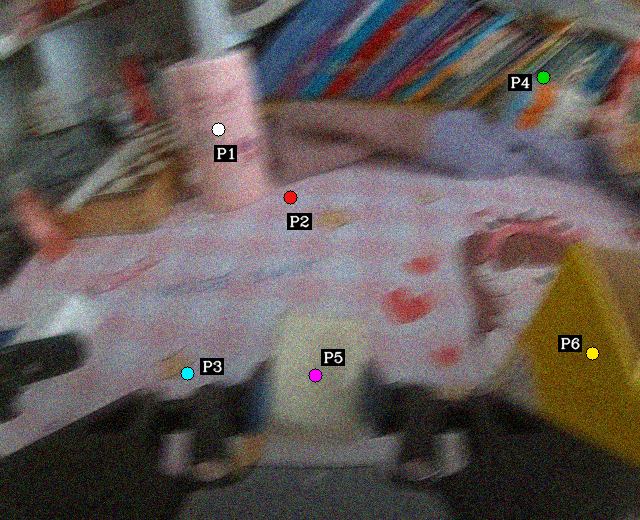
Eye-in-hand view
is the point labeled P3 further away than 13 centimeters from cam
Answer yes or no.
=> yes
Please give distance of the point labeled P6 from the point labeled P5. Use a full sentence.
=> The point labeled P6 and the point labeled P5 sit about 10.9 centimeters from each other.
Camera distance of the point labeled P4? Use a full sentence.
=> The point labeled P4 sits 41.0 centimeters from the camera.
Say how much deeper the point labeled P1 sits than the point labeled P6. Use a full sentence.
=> Depth-wise, the point labeled P1 exceeds the point labeled P6 by 19.9 centimeters.
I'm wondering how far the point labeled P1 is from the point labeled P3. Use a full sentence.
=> The distance of the point labeled P3 from the point labeled P1 is about 21.5 centimeters.
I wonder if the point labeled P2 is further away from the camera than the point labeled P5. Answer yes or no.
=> yes
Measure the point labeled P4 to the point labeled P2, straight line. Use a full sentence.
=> As the crow flies, the point labeled P4 to the point labeled P2 is 43.5 centimeters.
